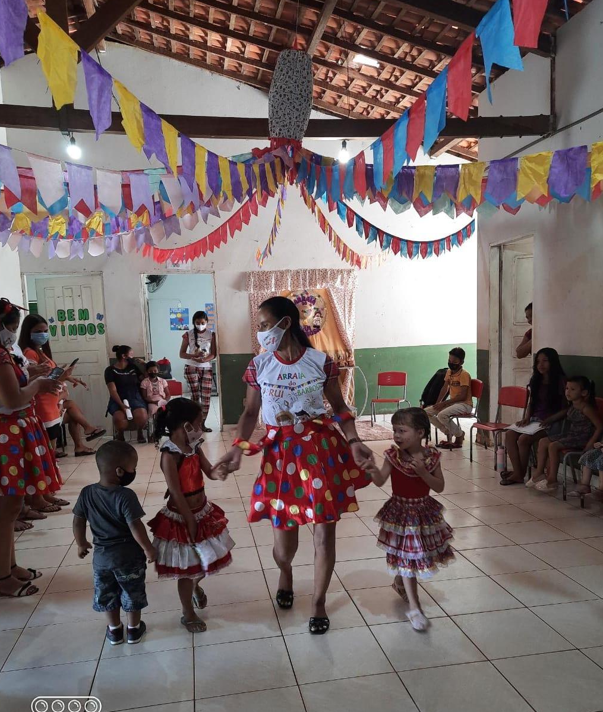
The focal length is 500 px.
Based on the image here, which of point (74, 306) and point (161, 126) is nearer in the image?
point (161, 126)

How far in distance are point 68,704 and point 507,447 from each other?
368 centimetres

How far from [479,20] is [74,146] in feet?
12.4

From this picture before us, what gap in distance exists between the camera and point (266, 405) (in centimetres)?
223

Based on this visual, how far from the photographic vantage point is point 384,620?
234 cm

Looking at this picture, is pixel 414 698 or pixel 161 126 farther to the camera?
pixel 161 126

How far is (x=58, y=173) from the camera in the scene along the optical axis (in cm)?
272

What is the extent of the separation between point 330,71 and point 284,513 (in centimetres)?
565

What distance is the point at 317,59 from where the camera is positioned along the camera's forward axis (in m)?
5.68

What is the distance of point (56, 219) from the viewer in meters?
4.30

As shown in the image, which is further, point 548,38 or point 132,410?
point 132,410

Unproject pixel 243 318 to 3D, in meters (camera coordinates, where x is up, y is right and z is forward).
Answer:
(0.53, -0.82, 7.10)

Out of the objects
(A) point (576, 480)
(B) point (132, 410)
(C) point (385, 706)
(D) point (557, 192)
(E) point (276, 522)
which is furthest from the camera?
(B) point (132, 410)

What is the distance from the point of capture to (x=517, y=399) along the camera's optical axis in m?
4.79

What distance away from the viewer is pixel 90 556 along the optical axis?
10.2ft

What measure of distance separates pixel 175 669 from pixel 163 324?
26.6ft

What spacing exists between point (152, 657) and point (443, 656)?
1.20 metres

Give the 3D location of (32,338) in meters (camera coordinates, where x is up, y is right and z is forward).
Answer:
(0.15, -2.21, 4.15)

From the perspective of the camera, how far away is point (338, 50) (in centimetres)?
552

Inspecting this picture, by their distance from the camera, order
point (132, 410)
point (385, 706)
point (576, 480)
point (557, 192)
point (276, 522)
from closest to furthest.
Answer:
1. point (385, 706)
2. point (276, 522)
3. point (557, 192)
4. point (576, 480)
5. point (132, 410)

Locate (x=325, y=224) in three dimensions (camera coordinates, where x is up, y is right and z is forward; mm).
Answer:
(1651, 305, 6282)

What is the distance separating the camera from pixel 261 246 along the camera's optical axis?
7093 millimetres

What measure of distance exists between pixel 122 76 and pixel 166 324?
4.33 metres
